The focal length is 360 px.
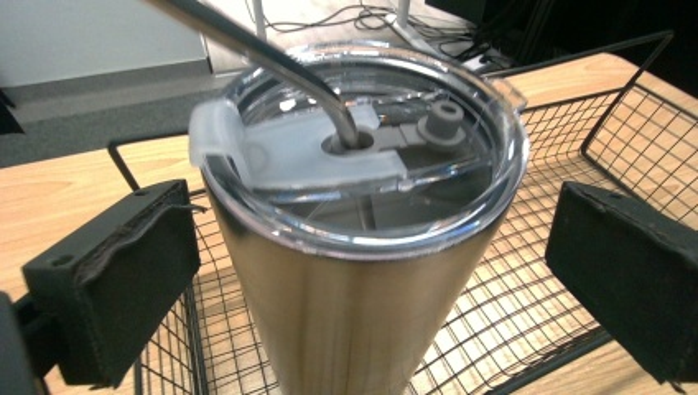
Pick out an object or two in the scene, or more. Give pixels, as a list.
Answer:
- bent metal straw [272,63]
- steel tumbler [354,278]
- clear plastic lid [364,152]

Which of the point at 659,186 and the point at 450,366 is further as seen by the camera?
the point at 659,186

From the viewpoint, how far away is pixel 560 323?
226mm

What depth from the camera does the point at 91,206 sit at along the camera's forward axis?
285 millimetres

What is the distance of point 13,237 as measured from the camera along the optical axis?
0.867 ft

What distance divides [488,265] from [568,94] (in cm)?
26.2

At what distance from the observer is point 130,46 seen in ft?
4.471

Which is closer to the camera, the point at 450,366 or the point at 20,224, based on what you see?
the point at 450,366

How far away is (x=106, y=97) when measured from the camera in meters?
1.403

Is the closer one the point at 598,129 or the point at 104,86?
the point at 598,129

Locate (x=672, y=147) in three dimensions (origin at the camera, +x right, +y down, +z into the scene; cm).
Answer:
(30.9, -4.8, 34.0)

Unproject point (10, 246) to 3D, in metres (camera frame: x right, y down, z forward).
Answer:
(-0.248, 0.035, 0.260)

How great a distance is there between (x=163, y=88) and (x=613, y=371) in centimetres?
164.7

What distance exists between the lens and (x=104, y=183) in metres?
0.302

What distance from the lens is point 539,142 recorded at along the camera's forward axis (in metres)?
0.343

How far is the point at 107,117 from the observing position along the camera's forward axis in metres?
1.324

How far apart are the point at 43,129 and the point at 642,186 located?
1677mm

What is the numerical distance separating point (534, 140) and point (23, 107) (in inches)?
69.14
